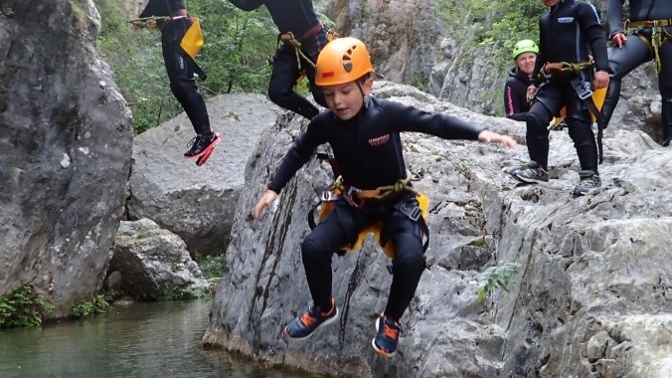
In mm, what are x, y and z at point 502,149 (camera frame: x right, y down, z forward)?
(1779, -420, 8620)

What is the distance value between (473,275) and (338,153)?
2017mm

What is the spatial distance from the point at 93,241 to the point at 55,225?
0.87 meters

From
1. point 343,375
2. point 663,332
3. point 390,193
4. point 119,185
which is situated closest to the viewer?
point 663,332

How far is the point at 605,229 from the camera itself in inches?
224

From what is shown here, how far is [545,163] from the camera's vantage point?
7241 millimetres

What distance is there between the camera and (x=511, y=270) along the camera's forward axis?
6563 mm

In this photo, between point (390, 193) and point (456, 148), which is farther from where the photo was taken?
point (456, 148)

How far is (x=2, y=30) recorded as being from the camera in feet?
42.9

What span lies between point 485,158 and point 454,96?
19688 mm

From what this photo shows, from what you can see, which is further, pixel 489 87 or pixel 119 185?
pixel 489 87

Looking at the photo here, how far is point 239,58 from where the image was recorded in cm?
2132

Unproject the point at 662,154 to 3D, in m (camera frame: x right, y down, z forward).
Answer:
(3.08, -0.32, 7.58)

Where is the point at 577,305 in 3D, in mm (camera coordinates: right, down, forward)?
(1651, 800, 5528)

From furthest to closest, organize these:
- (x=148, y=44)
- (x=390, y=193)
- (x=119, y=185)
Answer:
1. (x=148, y=44)
2. (x=119, y=185)
3. (x=390, y=193)

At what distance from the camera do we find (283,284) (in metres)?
8.59

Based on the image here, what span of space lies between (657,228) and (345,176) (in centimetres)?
219

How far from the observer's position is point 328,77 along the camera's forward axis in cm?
538

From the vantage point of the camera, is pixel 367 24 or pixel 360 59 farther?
pixel 367 24

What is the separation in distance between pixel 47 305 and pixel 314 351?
26.9 feet

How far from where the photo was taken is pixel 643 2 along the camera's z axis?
7.62 metres

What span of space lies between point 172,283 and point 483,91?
38.9 ft

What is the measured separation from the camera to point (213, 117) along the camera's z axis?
19.6 metres
